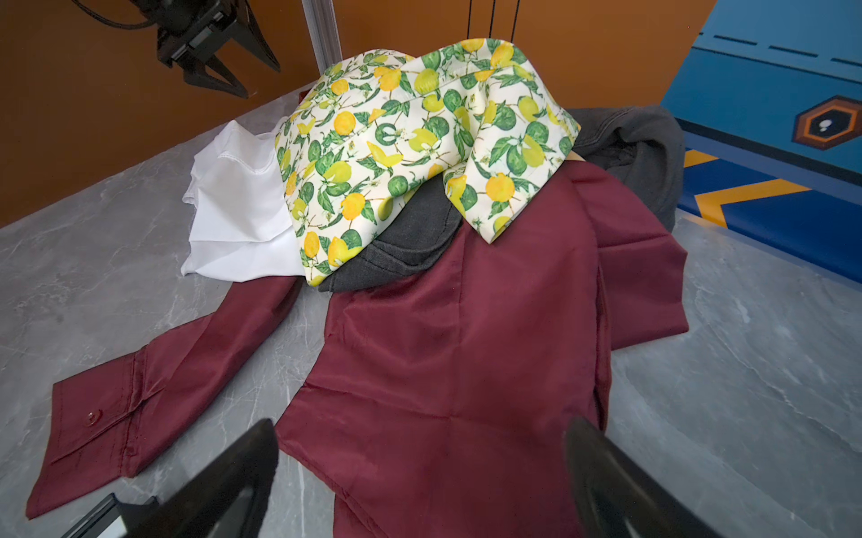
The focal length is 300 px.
Is the white cloth at pixel (244, 243) inside 0.1 m of the manipulator's finger tips? (yes/no)
no
Is the red cloth at pixel (130, 404) inside 0.5 m of the manipulator's finger tips? (yes/no)
yes
